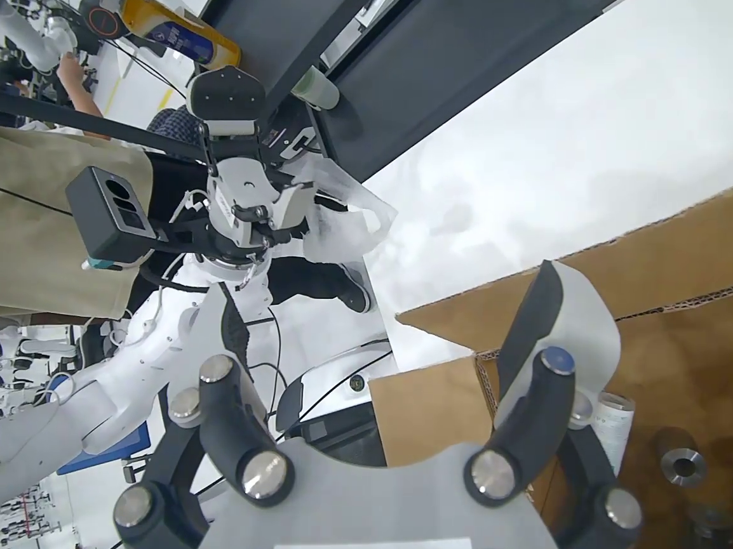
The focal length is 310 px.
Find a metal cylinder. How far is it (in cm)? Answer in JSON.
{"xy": [679, 463], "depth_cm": 28.4}
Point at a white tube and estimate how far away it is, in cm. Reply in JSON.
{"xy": [614, 422], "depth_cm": 30.4}
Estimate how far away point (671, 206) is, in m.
0.325
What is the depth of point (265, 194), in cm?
27.0
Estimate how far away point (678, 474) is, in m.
0.274
